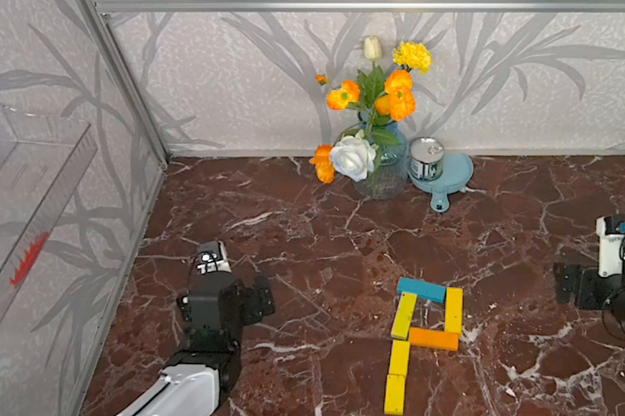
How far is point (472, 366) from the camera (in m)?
0.911
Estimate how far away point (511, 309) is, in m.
0.984
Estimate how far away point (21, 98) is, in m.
0.820
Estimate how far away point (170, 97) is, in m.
1.143
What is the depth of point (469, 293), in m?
1.004
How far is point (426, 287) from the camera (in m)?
1.005
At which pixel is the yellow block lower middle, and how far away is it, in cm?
(400, 349), 91.7 cm
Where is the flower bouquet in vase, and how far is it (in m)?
(371, 155), 0.848 m
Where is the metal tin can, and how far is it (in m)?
(428, 154), 1.162 m
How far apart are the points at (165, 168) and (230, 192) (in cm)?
20.3
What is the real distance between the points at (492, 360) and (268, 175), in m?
0.635
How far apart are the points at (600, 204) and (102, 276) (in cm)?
103.4
